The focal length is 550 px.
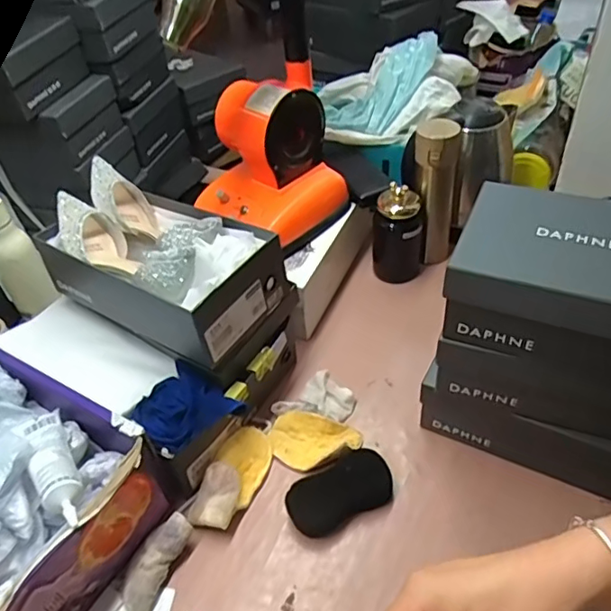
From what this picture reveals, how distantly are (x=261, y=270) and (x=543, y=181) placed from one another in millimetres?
649

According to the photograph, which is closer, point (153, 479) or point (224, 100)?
point (153, 479)

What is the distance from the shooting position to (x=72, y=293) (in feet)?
2.407

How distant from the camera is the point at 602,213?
1.740 feet

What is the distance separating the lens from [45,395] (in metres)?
0.653

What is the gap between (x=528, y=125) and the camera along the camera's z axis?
1.066 metres

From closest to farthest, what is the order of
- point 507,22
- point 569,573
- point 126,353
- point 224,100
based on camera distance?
point 569,573 → point 126,353 → point 224,100 → point 507,22

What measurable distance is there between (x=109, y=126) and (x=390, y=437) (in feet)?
2.328

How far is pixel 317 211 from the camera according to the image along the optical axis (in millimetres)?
891

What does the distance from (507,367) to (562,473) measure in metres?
0.183

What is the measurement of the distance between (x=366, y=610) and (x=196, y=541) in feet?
0.674

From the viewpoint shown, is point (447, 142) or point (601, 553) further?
point (447, 142)

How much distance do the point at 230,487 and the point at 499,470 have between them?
326 millimetres

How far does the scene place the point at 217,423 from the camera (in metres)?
0.637

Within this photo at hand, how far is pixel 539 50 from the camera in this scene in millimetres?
1220

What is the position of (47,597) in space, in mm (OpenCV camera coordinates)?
(-245, 278, 523)

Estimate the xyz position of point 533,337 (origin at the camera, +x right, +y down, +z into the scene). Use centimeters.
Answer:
(21.4, 3.0, 51.6)

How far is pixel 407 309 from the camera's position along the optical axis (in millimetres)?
899

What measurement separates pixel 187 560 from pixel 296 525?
0.422 ft

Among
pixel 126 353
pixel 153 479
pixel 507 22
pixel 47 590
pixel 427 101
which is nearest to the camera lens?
pixel 47 590

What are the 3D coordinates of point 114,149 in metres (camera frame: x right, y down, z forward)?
(-0.341, -0.280, 0.985)

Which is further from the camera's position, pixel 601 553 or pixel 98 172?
pixel 98 172

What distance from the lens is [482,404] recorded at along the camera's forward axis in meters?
0.622
